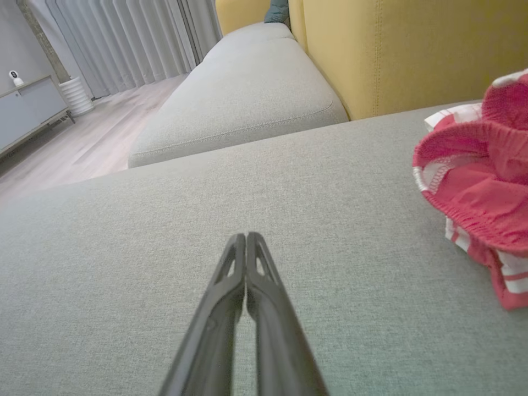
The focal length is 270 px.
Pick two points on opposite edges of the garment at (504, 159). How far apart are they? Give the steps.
Actual size ≈ 14.7 cm
Opposite edges: (504, 77), (504, 307)
Size in pixels = 307 - 77 = 230 px
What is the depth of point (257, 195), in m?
0.30
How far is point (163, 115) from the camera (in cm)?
77.0
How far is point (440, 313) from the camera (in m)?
0.17
